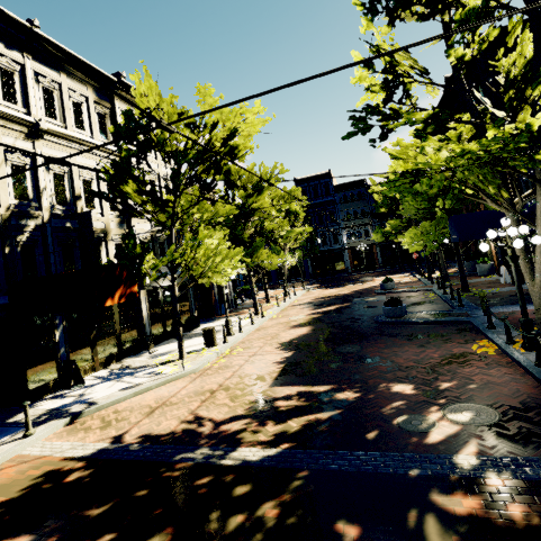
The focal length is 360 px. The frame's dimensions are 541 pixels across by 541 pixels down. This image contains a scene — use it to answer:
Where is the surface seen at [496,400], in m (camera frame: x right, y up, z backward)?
(4.78, -2.73, -8.43)

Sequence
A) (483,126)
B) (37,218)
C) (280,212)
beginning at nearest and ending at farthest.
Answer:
1. (483,126)
2. (37,218)
3. (280,212)

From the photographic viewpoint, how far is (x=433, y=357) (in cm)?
1176

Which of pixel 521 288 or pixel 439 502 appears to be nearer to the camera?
pixel 439 502

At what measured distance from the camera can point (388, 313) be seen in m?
17.2

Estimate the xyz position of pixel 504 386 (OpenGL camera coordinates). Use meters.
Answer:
(5.35, -2.61, -9.10)

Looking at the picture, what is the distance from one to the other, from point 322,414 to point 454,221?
13.9 metres

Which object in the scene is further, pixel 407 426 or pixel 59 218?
pixel 59 218

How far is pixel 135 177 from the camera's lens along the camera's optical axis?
18866 millimetres

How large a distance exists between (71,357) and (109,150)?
986cm

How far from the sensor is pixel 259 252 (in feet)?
76.8

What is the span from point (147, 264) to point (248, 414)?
7.46 m

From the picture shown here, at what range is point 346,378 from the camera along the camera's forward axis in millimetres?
10932

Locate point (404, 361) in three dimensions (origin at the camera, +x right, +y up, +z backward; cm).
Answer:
(403, -272, -1171)

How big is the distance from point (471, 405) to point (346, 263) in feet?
141

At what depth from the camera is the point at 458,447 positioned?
22.7ft

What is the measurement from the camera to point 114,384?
13.0 metres

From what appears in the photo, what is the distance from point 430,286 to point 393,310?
34.3 feet

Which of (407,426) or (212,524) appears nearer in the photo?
(212,524)

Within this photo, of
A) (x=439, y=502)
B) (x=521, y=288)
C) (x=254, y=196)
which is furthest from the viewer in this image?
(x=254, y=196)

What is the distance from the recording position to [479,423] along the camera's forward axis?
7.58m

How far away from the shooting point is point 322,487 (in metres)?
6.22

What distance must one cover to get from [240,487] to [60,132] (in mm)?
14673
